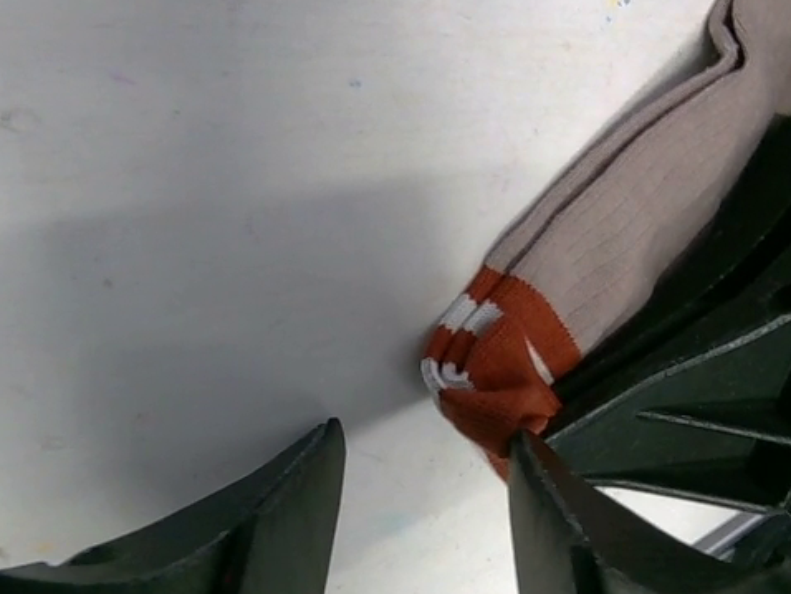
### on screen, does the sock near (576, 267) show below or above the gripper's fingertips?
above

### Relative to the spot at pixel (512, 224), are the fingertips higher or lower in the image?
lower

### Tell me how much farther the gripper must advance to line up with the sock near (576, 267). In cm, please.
4 cm

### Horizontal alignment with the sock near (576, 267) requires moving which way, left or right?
right

